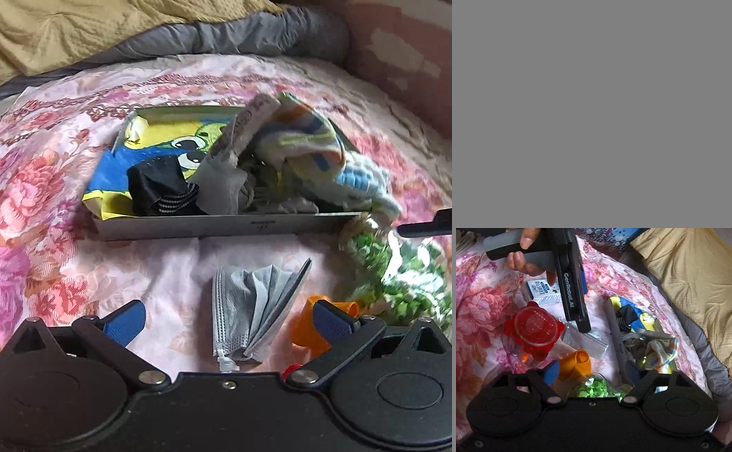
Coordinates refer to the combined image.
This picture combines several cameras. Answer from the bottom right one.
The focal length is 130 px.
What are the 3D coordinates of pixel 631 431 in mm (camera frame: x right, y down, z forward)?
(14, 36, 41)

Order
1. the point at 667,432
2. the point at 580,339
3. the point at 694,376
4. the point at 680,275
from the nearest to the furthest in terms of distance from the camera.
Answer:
the point at 667,432 → the point at 580,339 → the point at 694,376 → the point at 680,275

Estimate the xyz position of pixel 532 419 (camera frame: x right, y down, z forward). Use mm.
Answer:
(-27, 33, 43)

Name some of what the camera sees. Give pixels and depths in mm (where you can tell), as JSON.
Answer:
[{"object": "orange roll", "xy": [576, 363]}, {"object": "grey face mask", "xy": [586, 343]}, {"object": "metal tray", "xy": [615, 331], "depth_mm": 310}, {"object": "small printed box", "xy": [542, 291]}, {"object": "red-lidded clear container", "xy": [535, 330]}]

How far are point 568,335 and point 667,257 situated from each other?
1335 mm

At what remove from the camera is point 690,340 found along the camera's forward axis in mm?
854

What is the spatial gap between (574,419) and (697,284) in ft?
4.608

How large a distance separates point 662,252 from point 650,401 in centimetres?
140.2

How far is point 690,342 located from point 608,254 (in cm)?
115.1

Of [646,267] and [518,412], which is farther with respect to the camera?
[646,267]

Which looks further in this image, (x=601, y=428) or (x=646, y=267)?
(x=646, y=267)

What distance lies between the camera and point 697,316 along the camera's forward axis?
32.72 inches

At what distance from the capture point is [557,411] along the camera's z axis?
0.052 m

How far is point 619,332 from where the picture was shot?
30.3 centimetres

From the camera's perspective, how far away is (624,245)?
105.5 centimetres

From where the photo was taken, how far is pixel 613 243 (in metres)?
0.995

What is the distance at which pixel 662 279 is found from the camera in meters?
0.977

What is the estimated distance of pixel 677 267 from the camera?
35.52 inches
